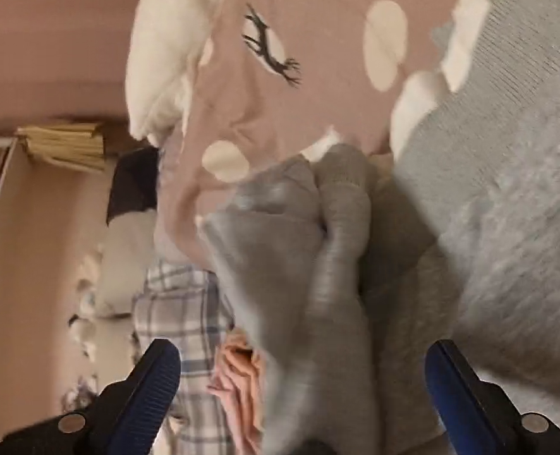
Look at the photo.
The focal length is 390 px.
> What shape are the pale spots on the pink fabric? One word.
Oval
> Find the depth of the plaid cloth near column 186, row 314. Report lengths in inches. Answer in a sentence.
The plaid cloth near column 186, row 314 appears at a camera distance of 36.1 in.
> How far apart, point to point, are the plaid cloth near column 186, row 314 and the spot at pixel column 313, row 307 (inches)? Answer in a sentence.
Between the plaid cloth near column 186, row 314 and the spot at pixel column 313, row 307, the distance is 33.1 in.
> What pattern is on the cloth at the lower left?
It has a plaid pattern of dark lines on a pale background.
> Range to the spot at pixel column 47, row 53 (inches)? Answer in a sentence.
The spot at pixel column 47, row 53 lies at roughly 35.2 in from the camera.
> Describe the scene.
A gripper with two dark fingers is reaching over a pile of soft fabrics. Grey knitted fabric fills the middle and right, with a pink spotted fabric above it. Checked and peach-coloured cloths lie to the left, and more items are blurred in the background.
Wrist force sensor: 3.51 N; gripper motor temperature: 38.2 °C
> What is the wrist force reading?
The wrist force sensor reads 3.51 N.
